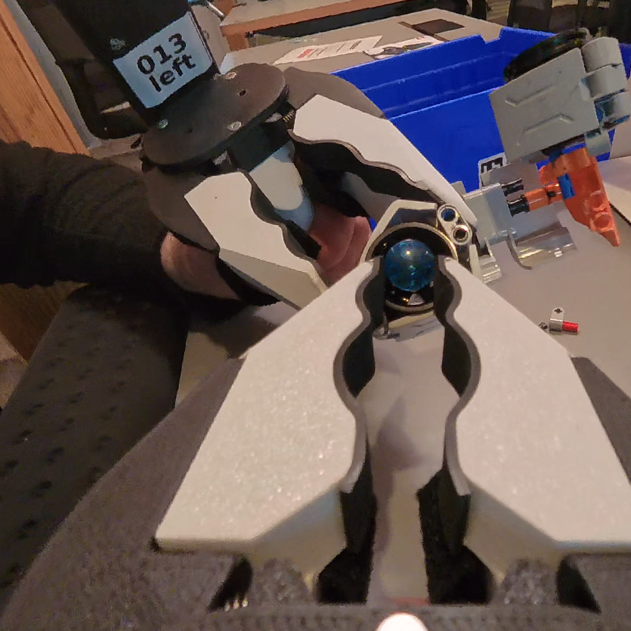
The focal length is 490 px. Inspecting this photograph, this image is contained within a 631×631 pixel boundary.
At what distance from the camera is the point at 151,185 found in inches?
9.07

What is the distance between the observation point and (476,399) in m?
0.081

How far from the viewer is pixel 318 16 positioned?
1.701 meters

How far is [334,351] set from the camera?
96mm

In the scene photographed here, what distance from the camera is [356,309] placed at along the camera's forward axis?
0.354ft

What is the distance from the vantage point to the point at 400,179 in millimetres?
177

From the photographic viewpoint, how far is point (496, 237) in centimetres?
18.5

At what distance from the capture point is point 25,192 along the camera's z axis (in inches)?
15.68

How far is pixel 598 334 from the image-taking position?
0.883 ft
